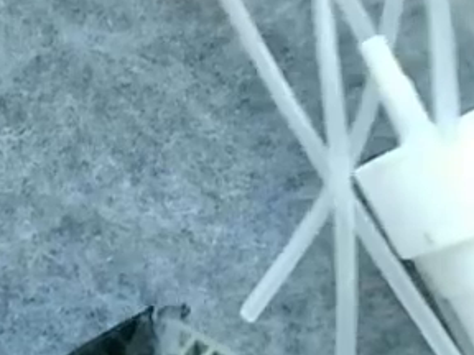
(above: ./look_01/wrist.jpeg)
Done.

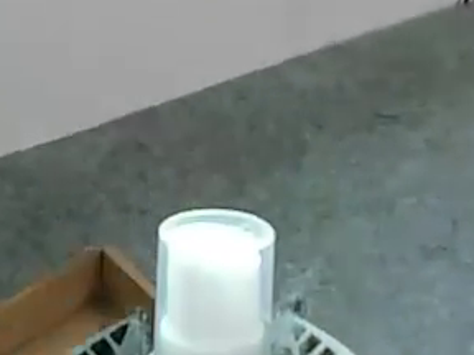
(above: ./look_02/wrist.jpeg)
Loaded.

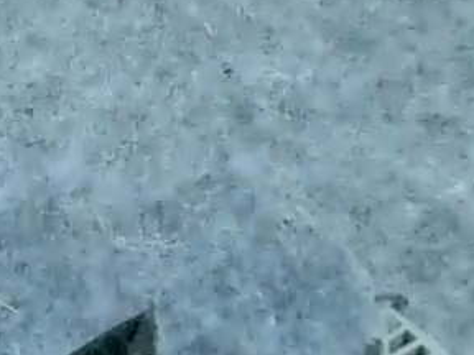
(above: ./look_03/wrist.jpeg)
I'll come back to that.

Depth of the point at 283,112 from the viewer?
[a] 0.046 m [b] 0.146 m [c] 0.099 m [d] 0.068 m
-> [b]
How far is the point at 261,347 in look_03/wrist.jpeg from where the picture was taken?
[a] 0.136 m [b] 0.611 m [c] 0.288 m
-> [a]
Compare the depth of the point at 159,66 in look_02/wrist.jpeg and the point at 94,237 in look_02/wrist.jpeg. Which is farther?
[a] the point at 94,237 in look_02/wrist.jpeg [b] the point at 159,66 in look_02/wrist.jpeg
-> [b]
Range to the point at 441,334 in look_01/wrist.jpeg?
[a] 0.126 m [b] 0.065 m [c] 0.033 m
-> [a]
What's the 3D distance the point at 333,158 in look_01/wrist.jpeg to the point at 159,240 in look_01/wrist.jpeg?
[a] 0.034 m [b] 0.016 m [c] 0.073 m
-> [a]
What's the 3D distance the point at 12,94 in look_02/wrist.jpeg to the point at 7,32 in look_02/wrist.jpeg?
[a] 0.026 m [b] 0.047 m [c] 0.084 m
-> [b]
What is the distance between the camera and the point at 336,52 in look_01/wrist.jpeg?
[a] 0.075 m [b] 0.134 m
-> [b]
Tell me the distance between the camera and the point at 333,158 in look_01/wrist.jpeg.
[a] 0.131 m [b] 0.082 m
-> [a]
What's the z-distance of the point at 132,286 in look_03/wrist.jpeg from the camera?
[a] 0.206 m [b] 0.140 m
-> [b]
